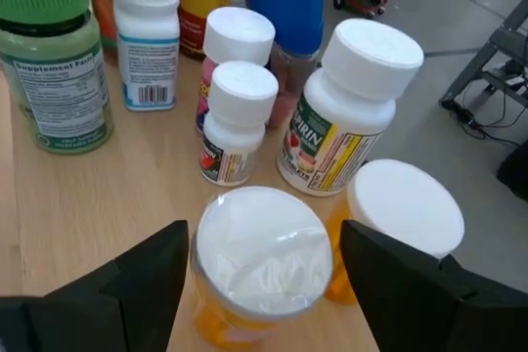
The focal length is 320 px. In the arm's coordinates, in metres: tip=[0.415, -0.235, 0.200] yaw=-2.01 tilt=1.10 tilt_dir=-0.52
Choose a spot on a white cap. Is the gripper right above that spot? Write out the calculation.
White cap: at (372, 62)
Spot straight below the gripper: (263, 231)
Error right in the picture ≈ 0.044 m
Error up in the picture ≈ 0.067 m
Picture right, in the arm's axes = (cos(yaw), sin(yaw)) = (cos(-2.01), sin(-2.01)) = (-0.425, -0.905)
Picture up, in the arm's axes = (-sin(yaw), cos(yaw)) = (0.905, -0.425)
Move = error right * picture right + error up * picture up = 0.044 * (-0.425, -0.905) + 0.067 * (0.905, -0.425) = (0.042, -0.068) m
Goal = tip + move = (0.415, -0.235) + (0.042, -0.068) = (0.457, -0.303) m
Distance to move = sqrt(0.042^2 + (-0.068)^2) = 0.080 m
Lined up (within 0.02 m)? 0.080 >= 0.02, so no
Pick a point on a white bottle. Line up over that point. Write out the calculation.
White bottle: at (146, 18)
Spot straight below the gripper: (263, 231)
Error right in the picture ≈ -0.062 m
Error up in the picture ≈ 0.125 m
Picture right, in the arm's axes = (cos(yaw), sin(yaw)) = (cos(-2.01), sin(-2.01)) = (-0.425, -0.905)
Picture up, in the arm's axes = (-sin(yaw), cos(yaw)) = (0.905, -0.425)
Move = error right * picture right + error up * picture up = -0.062 * (-0.425, -0.905) + 0.125 * (0.905, -0.425) = (0.139, 0.003) m
Goal = tip + move = (0.415, -0.235) + (0.139, 0.003) = (0.554, -0.232) m
Distance to move = sqrt(0.139^2 + 0.003^2) = 0.139 m
Lined up before the move (within 0.02 m)? 0.139 >= 0.02, so no
